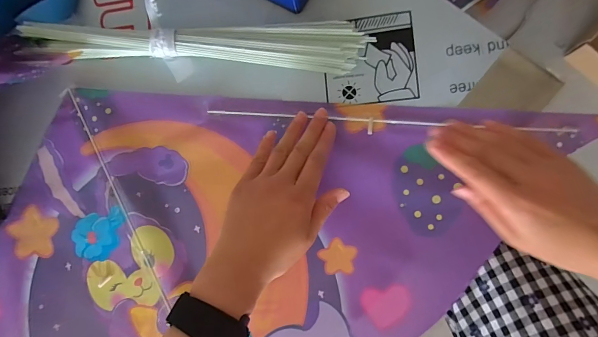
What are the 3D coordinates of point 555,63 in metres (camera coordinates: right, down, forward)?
(0.608, -0.249, 0.789)

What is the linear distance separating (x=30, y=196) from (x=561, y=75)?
105.8cm

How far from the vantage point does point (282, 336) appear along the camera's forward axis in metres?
0.343

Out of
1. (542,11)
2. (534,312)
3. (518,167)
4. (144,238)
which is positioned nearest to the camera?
(518,167)

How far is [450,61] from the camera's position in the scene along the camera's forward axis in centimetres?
33.3

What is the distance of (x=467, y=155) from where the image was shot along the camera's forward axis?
276 millimetres

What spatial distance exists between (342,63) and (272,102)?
3.26 inches

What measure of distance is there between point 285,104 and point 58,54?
0.260 m

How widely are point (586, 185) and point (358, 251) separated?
0.192 m

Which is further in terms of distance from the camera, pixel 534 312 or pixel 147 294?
pixel 147 294

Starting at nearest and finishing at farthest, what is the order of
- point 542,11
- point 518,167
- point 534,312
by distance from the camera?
point 518,167 < point 534,312 < point 542,11

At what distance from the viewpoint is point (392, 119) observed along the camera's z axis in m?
0.336

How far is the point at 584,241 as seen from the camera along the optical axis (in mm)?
242

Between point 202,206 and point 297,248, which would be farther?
point 202,206

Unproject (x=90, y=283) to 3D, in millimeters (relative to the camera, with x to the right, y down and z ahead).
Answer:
(-233, 128, 371)

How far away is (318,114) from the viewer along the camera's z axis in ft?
1.087

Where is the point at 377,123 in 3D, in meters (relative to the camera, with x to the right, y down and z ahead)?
(0.079, -0.046, 0.338)

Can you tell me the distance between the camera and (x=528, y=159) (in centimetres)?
26.2

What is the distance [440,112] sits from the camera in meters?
0.328

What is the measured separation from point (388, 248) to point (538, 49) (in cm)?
76.0

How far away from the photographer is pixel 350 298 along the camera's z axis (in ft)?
1.096

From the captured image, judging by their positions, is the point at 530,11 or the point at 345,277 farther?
the point at 530,11

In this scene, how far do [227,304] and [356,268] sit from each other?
139 mm
